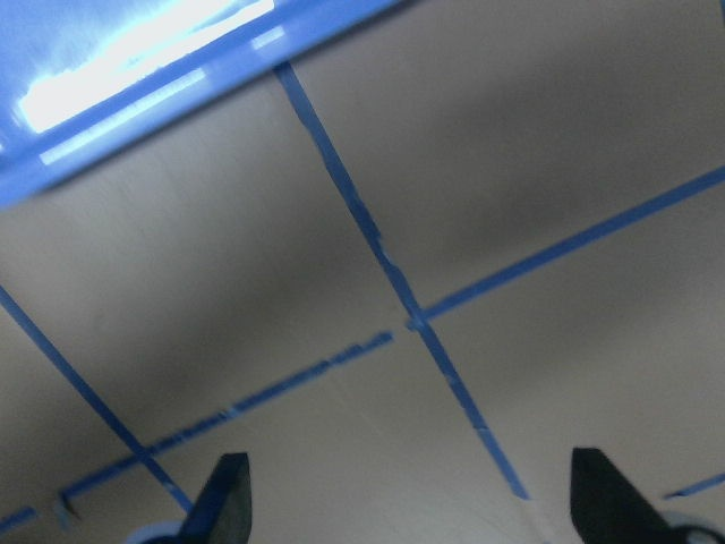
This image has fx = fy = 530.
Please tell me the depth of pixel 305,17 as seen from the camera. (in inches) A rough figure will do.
11 in
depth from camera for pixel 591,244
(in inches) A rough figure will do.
14 in
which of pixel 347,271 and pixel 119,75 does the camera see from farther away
Pixel 347,271
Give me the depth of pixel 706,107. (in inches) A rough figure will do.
12 in
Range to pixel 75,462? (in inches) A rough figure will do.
16 in
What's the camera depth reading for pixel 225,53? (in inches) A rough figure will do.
11 in
